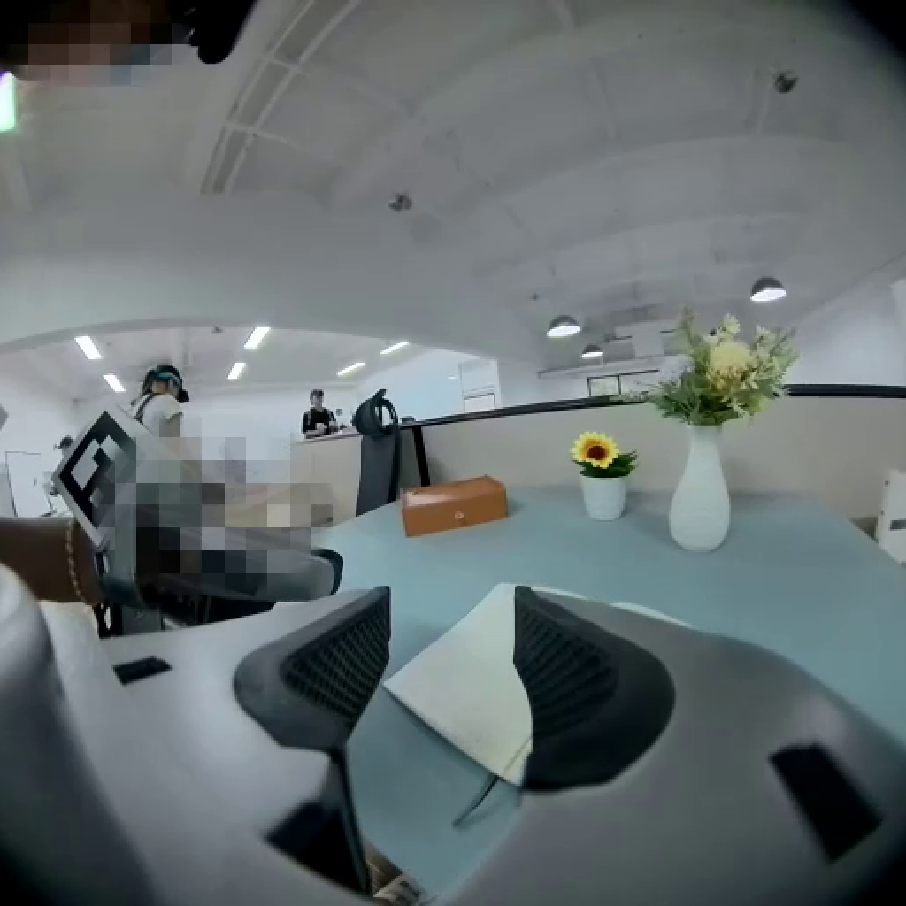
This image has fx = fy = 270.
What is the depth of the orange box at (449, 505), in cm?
61.3
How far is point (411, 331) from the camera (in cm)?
325.8
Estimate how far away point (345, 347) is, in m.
4.663
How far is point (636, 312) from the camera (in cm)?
454.2
